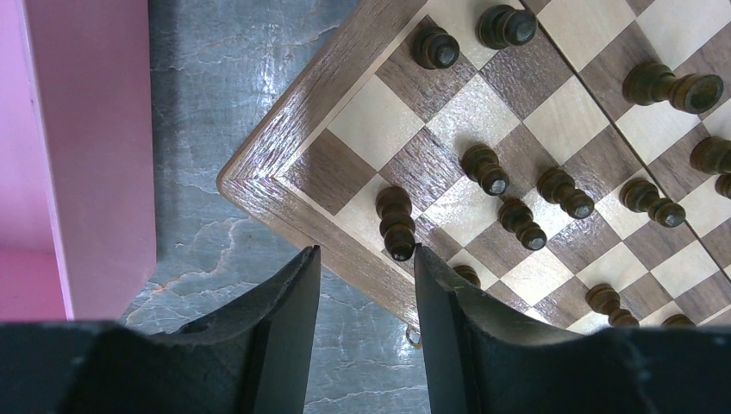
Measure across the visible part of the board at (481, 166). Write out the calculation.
True span ≈ 21.8 cm
Endpoints: (224, 166), (690, 166)
Span in pixels = 690 - 224 = 466 px
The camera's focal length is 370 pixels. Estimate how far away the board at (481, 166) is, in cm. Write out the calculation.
Distance from the camera = focal length · true span / span in pixels = 370 · 21.8 / 466 = 17.3 cm
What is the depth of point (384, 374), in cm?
26.5
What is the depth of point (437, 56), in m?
0.12
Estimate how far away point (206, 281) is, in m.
0.22
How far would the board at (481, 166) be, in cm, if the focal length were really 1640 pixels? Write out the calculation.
Distance from the camera = focal length · true span / span in pixels = 1640 · 21.8 / 466 = 76.7 cm
